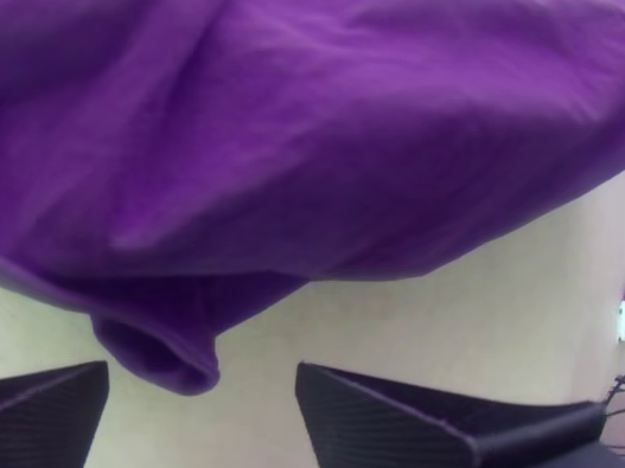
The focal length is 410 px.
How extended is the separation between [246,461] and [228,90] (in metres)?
0.147

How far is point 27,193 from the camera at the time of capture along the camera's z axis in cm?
7.7

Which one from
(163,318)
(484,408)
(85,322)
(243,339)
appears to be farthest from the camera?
(243,339)

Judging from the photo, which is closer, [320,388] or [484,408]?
[484,408]

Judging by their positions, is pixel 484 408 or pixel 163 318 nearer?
pixel 484 408

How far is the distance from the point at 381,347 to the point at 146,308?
0.131 m

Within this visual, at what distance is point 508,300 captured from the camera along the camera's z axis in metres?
0.261

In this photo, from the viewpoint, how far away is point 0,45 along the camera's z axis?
2.95 inches

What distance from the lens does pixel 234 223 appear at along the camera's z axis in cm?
8.4

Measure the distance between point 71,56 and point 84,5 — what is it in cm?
1.4

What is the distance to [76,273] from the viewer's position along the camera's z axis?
0.262ft

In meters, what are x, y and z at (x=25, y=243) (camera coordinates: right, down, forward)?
(-0.064, 0.001, 0.076)

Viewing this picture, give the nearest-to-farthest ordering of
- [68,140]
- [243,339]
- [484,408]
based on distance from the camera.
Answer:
1. [484,408]
2. [68,140]
3. [243,339]

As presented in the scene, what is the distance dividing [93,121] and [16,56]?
0.105 ft

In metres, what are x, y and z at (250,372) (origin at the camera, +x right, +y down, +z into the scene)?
(-0.024, 0.057, 0.159)

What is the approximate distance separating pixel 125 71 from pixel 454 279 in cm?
20.3

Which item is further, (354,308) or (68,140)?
(354,308)

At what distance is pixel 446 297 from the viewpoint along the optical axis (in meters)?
0.224

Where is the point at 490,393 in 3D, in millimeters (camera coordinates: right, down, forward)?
(129, 103, 250)

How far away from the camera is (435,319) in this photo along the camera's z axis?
0.218m

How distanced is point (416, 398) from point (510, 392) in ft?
0.834

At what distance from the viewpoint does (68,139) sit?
0.079m

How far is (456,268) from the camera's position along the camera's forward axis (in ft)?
0.753
